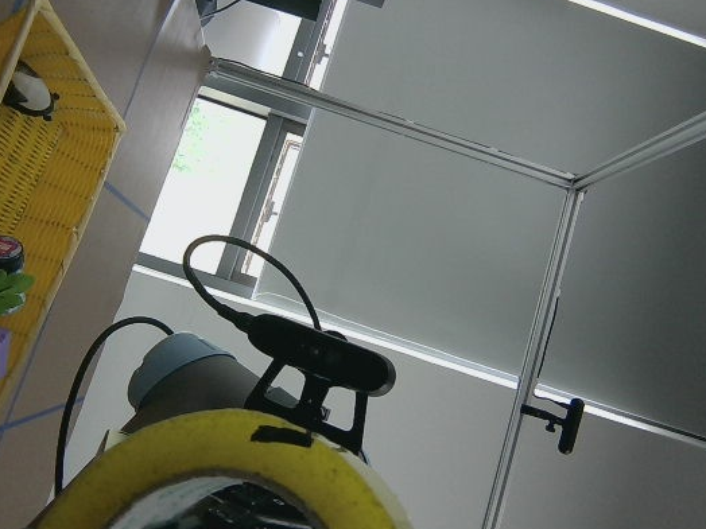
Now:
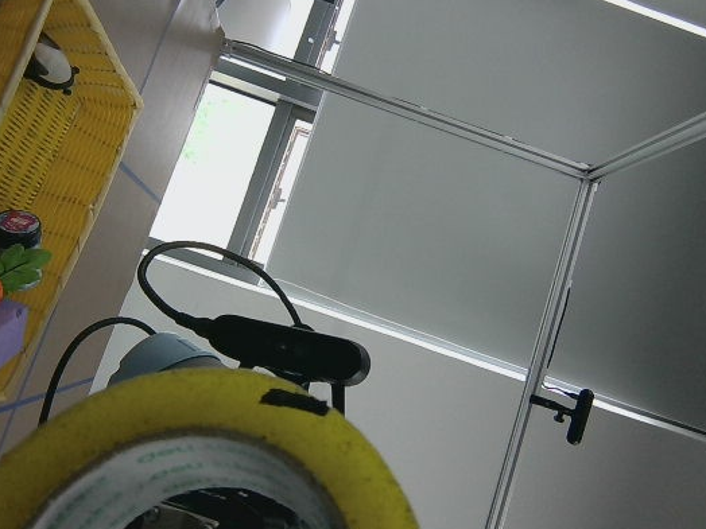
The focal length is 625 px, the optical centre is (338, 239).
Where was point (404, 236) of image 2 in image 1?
[396, 247]
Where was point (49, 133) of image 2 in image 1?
[31, 158]
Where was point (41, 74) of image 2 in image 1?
[20, 102]
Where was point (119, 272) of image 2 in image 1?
[108, 291]
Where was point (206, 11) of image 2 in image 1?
[191, 31]
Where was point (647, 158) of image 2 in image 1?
[631, 168]
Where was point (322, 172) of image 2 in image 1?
[313, 185]
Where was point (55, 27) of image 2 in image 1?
[34, 55]
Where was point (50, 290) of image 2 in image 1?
[34, 313]
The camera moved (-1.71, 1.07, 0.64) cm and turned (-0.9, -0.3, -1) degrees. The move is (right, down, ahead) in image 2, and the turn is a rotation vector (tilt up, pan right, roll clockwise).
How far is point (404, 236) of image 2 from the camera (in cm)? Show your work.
Match in image 1: (396, 247)
Lens distortion: small
Corrected for the turn = (396, 247) rotated by (0.9, 0.3, 1) degrees = (399, 238)
Shift in x = 399 − 404 = -5 px, too small to triangulate
Estimated depth ≈ 268.8 cm
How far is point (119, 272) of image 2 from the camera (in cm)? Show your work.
Match in image 1: (108, 291)
Lens distortion: small
Corrected for the turn = (108, 291) rotated by (0.9, 0.3, 1) degrees = (111, 277)
Shift in x = 111 − 119 = -8 px, too small to triangulate
Estimated depth ≈ 124.4 cm
